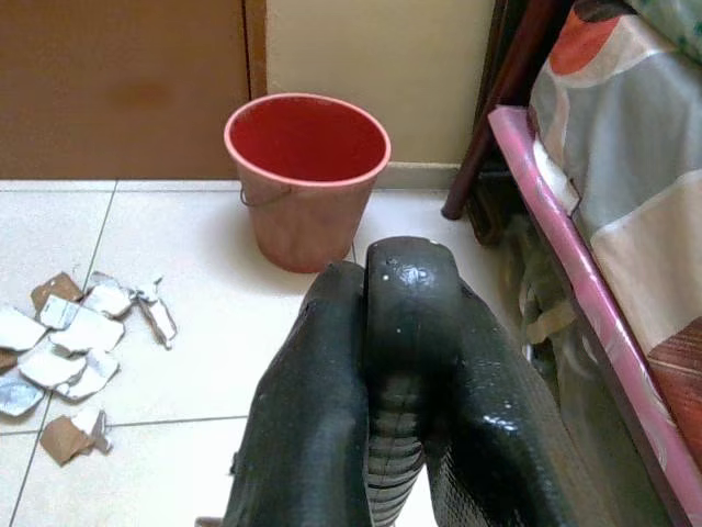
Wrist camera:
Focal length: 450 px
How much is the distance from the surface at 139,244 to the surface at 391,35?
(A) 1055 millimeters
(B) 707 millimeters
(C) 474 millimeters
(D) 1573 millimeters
(B)
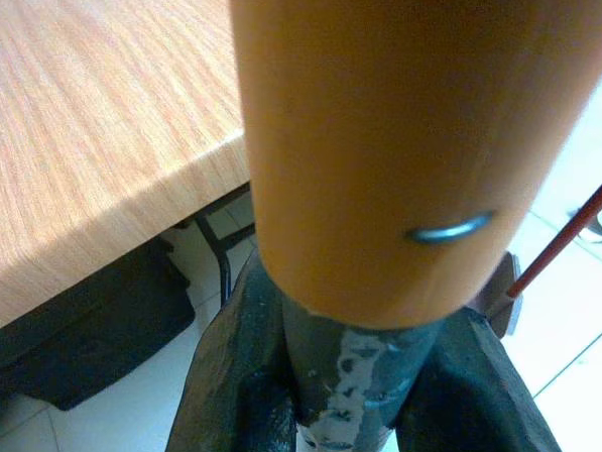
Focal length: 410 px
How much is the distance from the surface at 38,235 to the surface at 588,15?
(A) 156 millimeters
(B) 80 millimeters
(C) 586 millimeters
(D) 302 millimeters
(A)
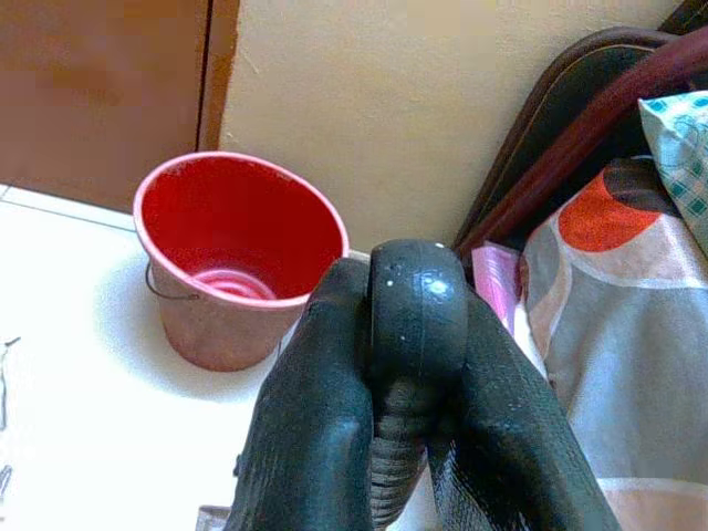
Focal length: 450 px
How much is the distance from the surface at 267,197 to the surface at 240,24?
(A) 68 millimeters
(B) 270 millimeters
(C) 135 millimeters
(B)
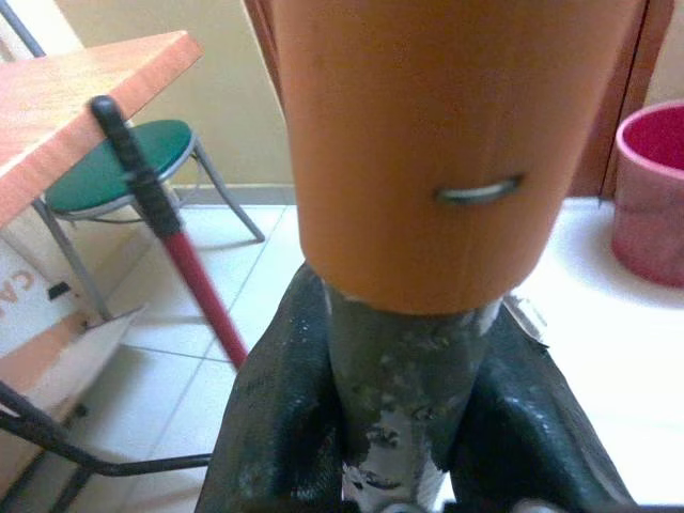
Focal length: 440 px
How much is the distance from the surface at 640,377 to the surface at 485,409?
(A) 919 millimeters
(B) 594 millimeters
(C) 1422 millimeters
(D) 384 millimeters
(A)
